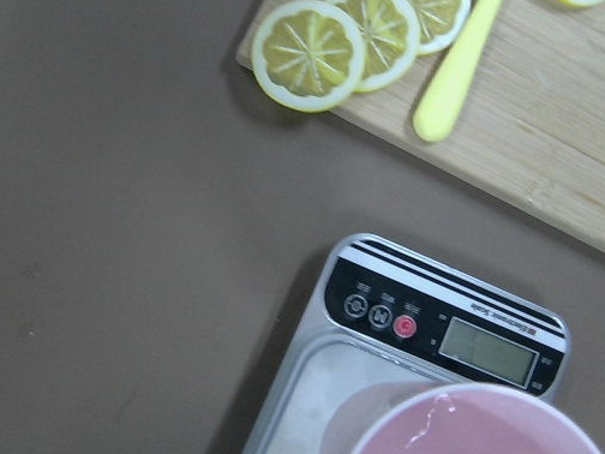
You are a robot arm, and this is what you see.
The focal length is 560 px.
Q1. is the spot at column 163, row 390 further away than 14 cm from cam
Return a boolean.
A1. true

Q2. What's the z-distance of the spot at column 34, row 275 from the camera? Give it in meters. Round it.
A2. It's about 0.29 m away.

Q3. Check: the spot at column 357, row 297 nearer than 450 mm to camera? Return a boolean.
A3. true

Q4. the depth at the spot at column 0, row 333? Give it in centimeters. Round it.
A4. The depth is 29 cm.

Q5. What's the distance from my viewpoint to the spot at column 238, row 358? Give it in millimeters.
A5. Somewhere near 306 mm.

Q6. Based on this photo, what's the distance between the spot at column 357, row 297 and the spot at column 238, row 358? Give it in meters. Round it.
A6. About 0.07 m apart.

